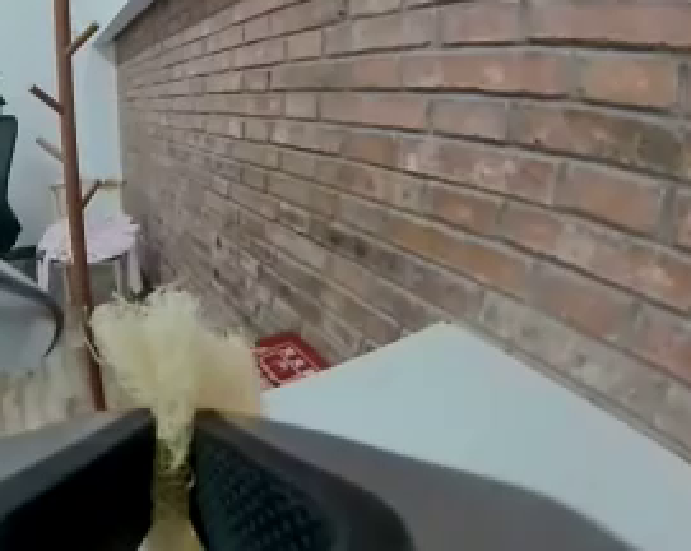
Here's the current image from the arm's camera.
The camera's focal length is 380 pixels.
- Is the wooden coat stand @ (62, 100) farther from the camera than point (113, 164), or is it the other way around?
- point (113, 164)
- the depth at point (225, 146)? Measure in inches.
- 39.1 inches
- Is point (437, 345) less than 40 inches out from the lens?
- yes
- How much distance separates the camera from point (490, 350)? Measure in inches.
- 21.4 inches
- distance from point (490, 350) to point (276, 82)? Measure in inches.
- 25.5 inches
